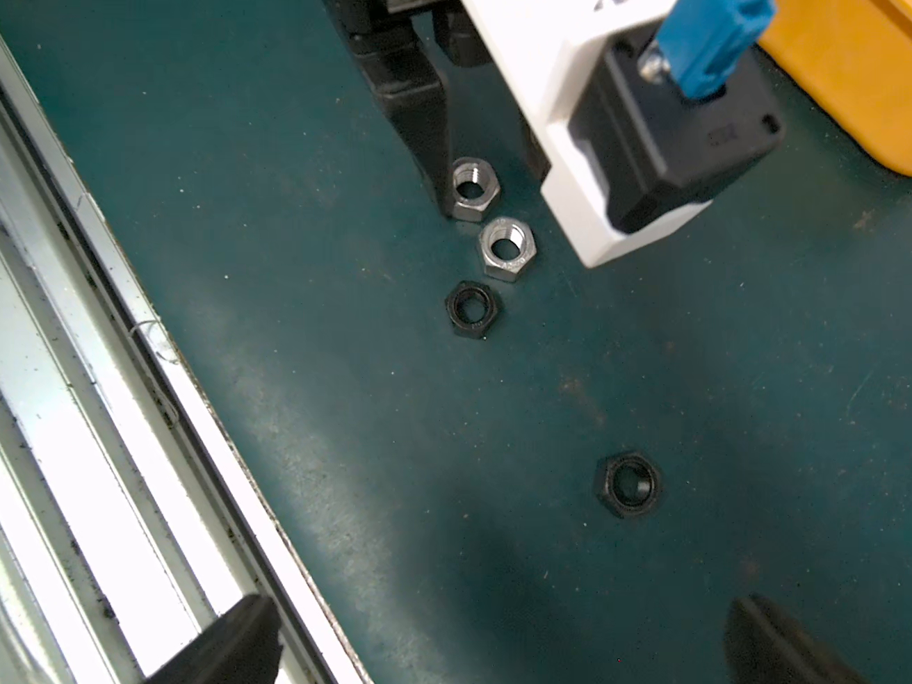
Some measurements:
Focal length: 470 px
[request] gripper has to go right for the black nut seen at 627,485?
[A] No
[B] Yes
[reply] [B] Yes
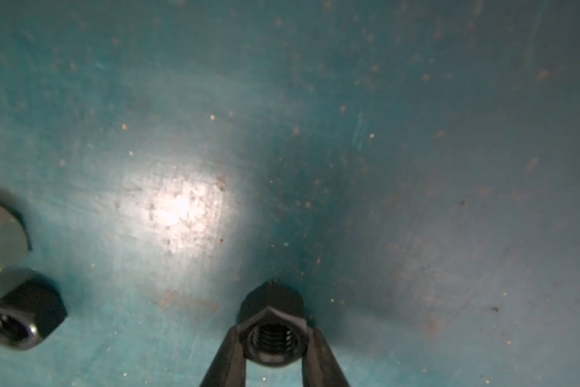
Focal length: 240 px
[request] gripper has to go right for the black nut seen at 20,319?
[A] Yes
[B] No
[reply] [B] No
